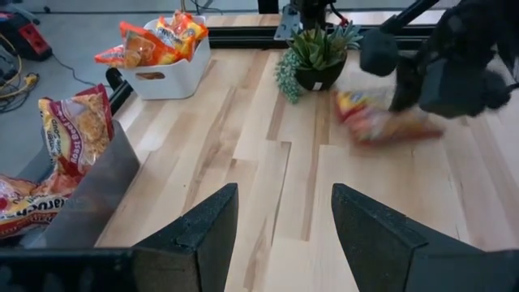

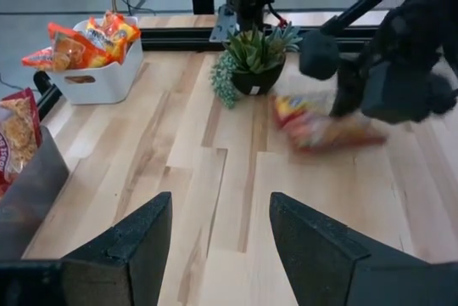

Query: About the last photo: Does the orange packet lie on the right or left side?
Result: left
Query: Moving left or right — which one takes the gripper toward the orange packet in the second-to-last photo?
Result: left
